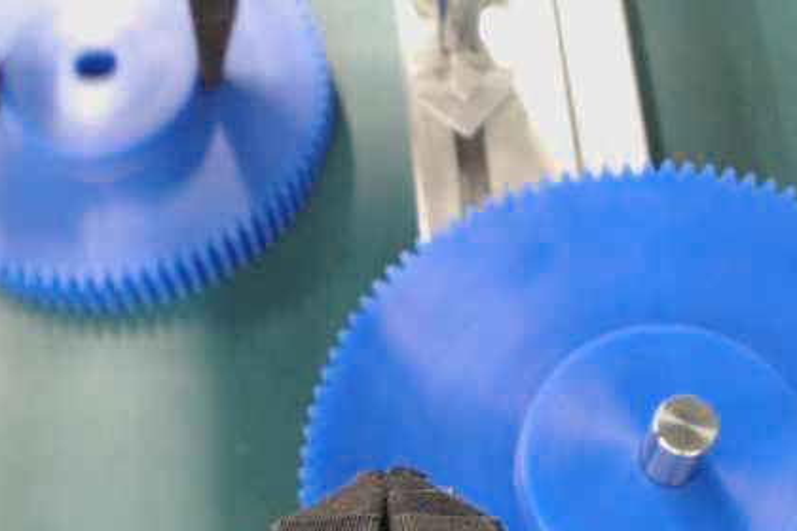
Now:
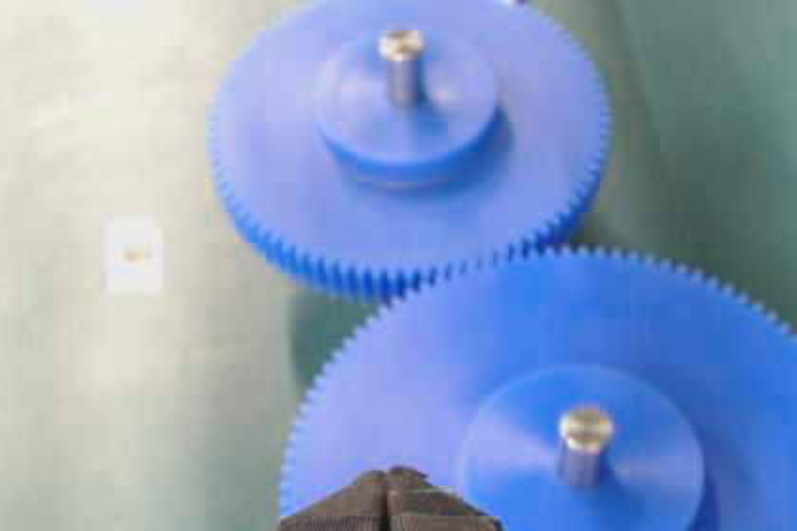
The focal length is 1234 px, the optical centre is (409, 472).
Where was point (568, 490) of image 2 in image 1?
[653, 490]
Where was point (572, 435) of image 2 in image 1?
[667, 431]
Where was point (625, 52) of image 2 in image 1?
out of view
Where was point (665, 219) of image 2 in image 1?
[778, 113]
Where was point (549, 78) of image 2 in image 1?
out of view
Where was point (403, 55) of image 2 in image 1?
out of view
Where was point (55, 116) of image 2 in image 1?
out of view
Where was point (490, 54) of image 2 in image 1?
out of view
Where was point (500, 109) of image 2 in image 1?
out of view
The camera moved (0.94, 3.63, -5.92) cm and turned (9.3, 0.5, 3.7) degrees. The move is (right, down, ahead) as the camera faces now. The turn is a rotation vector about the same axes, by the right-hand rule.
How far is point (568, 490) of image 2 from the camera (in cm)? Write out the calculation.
Match in image 1: (653, 490)
Lens distortion: small
With the camera's turn undone = (653, 490) rotated by (-9.3, -0.5, -3.7) degrees = (653, 676)
Shift in y = 676 − 490 = 186 px
Pixels from centre = 676 − 472 = 204 px
Depth = (focal length × move down − pixels from centre × move ahead) ÷ shift = (1234 × 3.63 − 204 × (-5.92)) ÷ 186 = (4479.42 − (-1207.68)) ÷ 186 = 5687.1 ÷ 186 = 30.6 cm
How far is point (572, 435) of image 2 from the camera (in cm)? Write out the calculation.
Match in image 1: (667, 431)
Lens distortion: small
With the camera's turn undone = (667, 431) rotated by (-9.3, -0.5, -3.7) degrees = (661, 616)
Shift in y = 616 − 435 = 181 px
Pixels from centre = 616 − 472 = 144 px
Depth = (focal length × move down − pixels from centre × move ahead) ÷ shift = (1234 × 3.63 − 144 × (-5.92)) ÷ 181 = (4479.42 − (-852.48)) ÷ 181 = 5331.9 ÷ 181 = 29.5 cm
